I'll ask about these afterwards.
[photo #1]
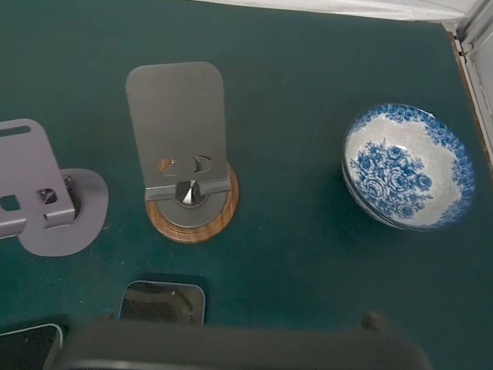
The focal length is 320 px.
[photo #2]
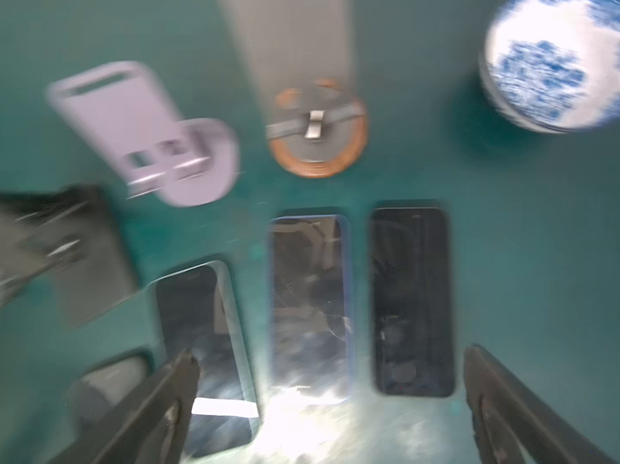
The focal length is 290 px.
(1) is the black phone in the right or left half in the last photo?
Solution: right
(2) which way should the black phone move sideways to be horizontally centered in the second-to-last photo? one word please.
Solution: right
